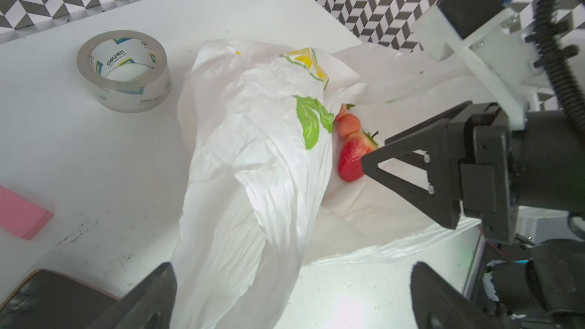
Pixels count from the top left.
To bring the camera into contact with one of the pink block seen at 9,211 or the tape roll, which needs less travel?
the pink block
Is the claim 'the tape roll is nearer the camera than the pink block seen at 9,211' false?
yes
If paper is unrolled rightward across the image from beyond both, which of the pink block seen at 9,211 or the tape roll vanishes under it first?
the pink block
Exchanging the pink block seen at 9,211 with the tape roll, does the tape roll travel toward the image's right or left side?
left
